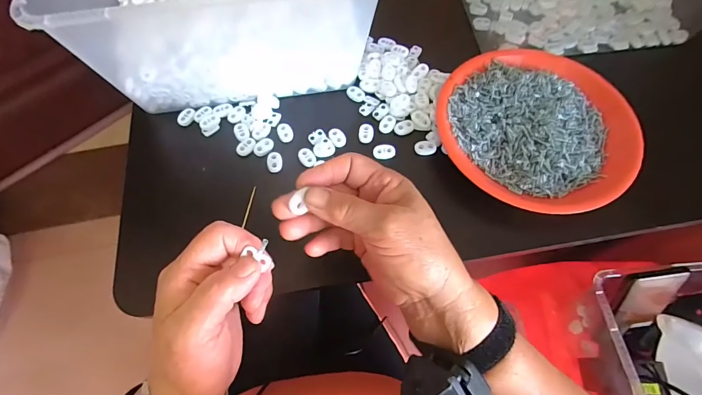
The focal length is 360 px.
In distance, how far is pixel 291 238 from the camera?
0.257 metres

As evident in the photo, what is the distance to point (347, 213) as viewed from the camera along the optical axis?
0.758ft

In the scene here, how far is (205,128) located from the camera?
38.5cm

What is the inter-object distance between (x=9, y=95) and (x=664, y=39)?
1.558 m

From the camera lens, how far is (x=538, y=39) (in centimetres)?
43.9

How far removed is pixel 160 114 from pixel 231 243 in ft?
0.852

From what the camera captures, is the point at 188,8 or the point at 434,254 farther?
the point at 188,8

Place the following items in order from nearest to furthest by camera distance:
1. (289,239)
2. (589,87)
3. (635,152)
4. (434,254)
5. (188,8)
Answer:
(434,254)
(289,239)
(188,8)
(635,152)
(589,87)

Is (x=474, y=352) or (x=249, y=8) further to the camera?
(x=249, y=8)

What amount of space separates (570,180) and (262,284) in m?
0.301

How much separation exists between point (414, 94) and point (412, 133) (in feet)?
0.147

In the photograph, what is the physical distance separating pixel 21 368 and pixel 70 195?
0.575m

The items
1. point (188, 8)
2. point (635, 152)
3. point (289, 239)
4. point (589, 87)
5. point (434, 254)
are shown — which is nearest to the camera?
point (434, 254)

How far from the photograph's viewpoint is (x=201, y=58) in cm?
34.3

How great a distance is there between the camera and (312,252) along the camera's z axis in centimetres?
26.5

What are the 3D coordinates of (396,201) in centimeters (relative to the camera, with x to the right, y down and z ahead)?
(3.1, 0.3, 24.4)

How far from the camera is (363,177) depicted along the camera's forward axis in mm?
257

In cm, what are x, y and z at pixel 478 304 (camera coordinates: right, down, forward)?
(8.3, 7.0, 23.5)

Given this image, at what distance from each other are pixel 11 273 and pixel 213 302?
128.5 cm

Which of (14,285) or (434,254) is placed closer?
(434,254)

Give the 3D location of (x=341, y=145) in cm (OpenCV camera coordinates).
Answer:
(-1.1, -5.6, 38.0)

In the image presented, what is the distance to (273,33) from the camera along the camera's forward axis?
36.7 cm

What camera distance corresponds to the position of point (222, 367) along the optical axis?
211 mm
